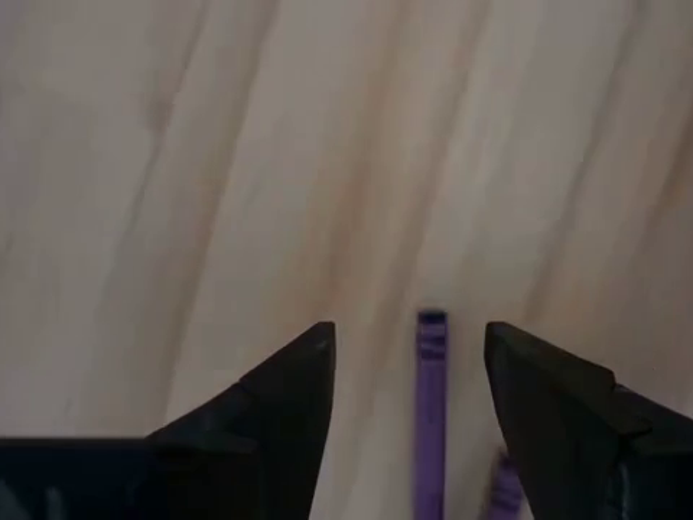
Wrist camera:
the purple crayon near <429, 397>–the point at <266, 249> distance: 6.0 centimeters
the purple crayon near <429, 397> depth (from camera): 12.5 centimeters
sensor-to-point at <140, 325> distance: 13.3 centimeters
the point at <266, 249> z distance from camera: 12.8 centimeters
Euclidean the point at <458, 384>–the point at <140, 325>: 8.9 centimeters
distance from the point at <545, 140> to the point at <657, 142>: 3.0 centimeters
